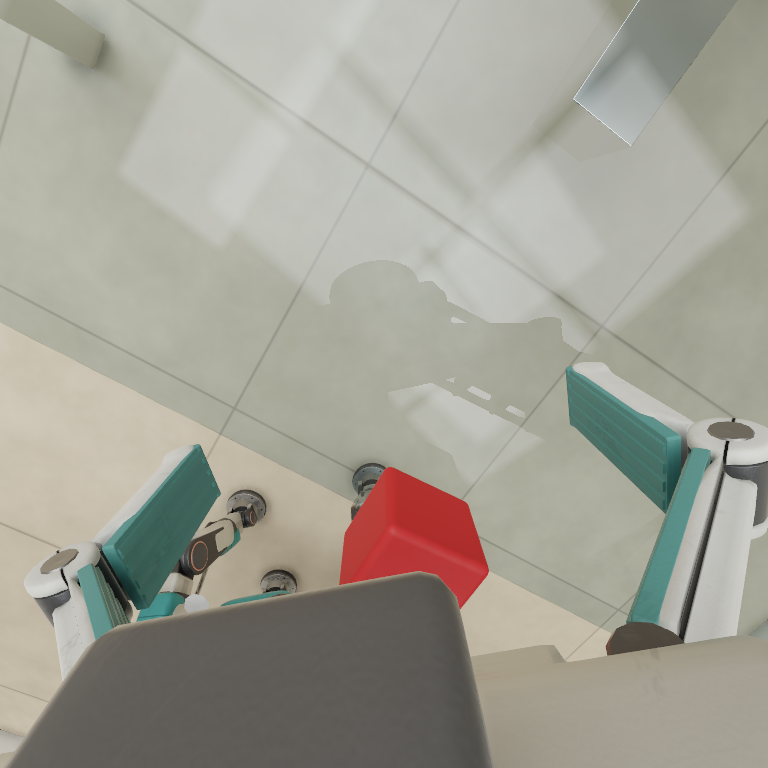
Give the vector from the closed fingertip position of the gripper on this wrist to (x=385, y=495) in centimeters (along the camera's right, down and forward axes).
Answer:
(0.0, 2.1, -1.5)

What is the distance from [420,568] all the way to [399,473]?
38 millimetres

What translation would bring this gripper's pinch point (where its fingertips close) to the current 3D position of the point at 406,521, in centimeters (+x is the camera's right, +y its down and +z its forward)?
(0.7, 2.7, -2.7)

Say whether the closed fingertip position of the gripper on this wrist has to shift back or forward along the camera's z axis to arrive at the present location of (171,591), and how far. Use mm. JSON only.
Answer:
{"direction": "forward", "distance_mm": 581}

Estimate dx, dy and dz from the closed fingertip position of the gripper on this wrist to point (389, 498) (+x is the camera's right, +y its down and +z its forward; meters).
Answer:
(0.002, 0.022, -0.018)

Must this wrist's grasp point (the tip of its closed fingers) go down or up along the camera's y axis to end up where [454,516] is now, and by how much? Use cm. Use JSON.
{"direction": "down", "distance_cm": 3.1}

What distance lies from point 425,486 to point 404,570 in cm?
3.7

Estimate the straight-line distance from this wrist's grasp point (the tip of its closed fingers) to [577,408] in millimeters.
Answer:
72

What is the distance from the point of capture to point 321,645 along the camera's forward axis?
30mm

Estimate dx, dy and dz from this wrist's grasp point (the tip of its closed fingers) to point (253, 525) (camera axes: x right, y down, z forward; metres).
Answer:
(-0.311, 0.318, 0.859)

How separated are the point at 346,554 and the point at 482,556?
52mm

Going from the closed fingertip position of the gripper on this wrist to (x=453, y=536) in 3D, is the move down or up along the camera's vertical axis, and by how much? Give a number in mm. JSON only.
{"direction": "down", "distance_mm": 34}

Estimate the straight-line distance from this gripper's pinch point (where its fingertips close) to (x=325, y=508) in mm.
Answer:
987

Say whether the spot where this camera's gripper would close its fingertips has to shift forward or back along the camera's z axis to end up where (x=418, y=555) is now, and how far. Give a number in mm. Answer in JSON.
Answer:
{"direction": "back", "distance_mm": 30}

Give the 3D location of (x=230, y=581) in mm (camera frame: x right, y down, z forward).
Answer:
(-419, 539, 1179)

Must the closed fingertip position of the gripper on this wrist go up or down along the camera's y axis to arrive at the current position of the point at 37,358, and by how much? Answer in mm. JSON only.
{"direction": "up", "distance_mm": 75}

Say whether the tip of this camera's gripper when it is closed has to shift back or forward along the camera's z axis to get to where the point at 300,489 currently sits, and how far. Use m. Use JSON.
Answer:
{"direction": "forward", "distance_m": 0.908}

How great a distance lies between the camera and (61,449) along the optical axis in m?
1.031

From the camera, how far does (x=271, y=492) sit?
1082mm

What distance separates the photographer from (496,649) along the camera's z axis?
1.284 meters
